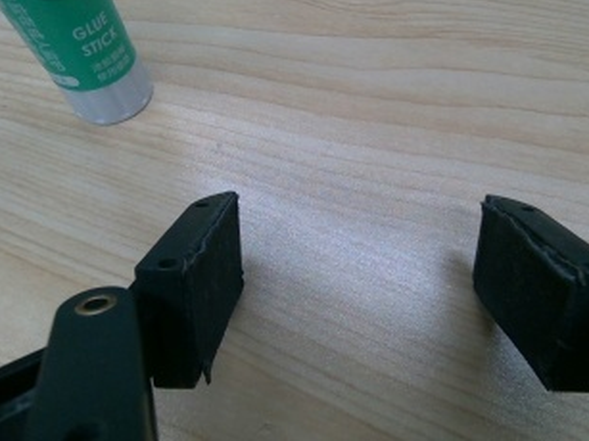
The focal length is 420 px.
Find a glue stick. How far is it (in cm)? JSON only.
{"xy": [77, 46], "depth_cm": 10.8}
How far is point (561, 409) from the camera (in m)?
0.091
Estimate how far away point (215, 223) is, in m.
0.079
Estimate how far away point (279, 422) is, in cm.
9.0
